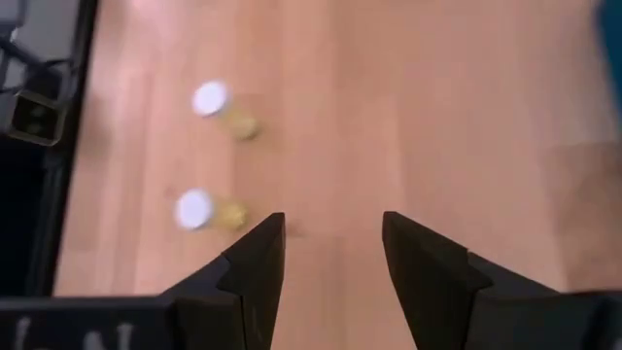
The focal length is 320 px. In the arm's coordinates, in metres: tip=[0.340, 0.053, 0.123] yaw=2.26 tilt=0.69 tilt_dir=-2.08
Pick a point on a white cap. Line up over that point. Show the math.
White cap: at (195, 203)
Going straight down, the gripper lands at: (375, 247)
Gap right in the image ~ -0.106 m
Gap up in the image ~ 0.025 m
Image right, in the arm's axes = (cos(yaw), sin(yaw)) = (cos(2.26), sin(2.26)) = (-0.636, 0.772)
Image up, in the arm's axes = (-sin(yaw), cos(yaw)) = (-0.772, -0.636)
Move = gap right * image right + gap up * image up = -0.106 * (-0.636, 0.772) + 0.025 * (-0.772, -0.636) = (0.048, -0.098) m
New position = tip + move = (0.340, 0.053) + (0.048, -0.098) = (0.388, -0.045) m
Distance to move = sqrt(0.048**2 + (-0.098)**2) = 0.109 m
Already lined up (within 0.02 m)? 0.109 >= 0.02, so no
